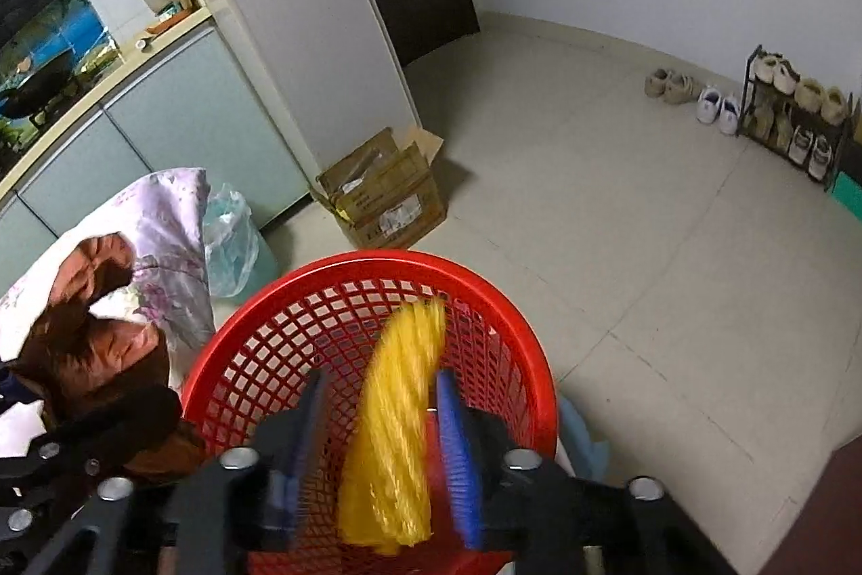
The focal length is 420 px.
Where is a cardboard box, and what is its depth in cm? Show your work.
Location: (383, 197)
Edges: (341, 228), (433, 158)
Span in the image = √((433 − 341)² + (228 − 158)²) = 116 px
Actual span ≈ 29.5 cm
Depth = focal length × actual span ÷ span in the image = 420 × 29.5 ÷ 116 = 106.8 cm
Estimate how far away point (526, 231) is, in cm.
105.4
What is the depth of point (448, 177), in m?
1.284
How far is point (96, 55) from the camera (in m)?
1.111
